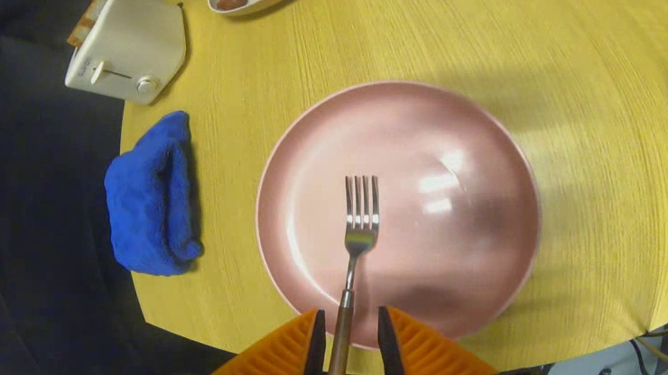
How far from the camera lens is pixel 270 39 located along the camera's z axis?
280mm

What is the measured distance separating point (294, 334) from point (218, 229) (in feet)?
0.641

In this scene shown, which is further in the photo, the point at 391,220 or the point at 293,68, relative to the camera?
the point at 293,68

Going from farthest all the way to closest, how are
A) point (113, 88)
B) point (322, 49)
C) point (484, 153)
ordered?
point (113, 88), point (322, 49), point (484, 153)

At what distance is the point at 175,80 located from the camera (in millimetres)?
353

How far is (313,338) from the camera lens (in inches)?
4.37

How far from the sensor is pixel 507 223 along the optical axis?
6.36 inches

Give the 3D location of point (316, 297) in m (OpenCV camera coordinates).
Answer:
(-0.014, 0.097, 0.212)

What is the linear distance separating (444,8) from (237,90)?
22.4cm

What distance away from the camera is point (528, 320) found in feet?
0.497

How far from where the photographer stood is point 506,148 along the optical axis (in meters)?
0.154

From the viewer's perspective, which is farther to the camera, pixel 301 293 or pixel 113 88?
pixel 113 88

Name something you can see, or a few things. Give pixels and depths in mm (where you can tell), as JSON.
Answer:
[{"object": "pink plate", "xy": [460, 159], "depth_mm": 183}, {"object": "white toaster", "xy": [126, 46], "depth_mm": 257}, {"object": "round wooden table", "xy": [578, 41]}, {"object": "blue cloth", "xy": [152, 196], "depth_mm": 256}, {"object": "fork", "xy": [357, 240], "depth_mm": 206}]

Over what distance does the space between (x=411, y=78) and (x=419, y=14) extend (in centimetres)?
8.0

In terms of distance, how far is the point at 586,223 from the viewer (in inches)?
5.66

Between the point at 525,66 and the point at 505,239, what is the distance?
0.488ft

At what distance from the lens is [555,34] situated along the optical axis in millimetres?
158

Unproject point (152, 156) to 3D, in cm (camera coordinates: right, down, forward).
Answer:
(-18.7, -3.8, 26.2)
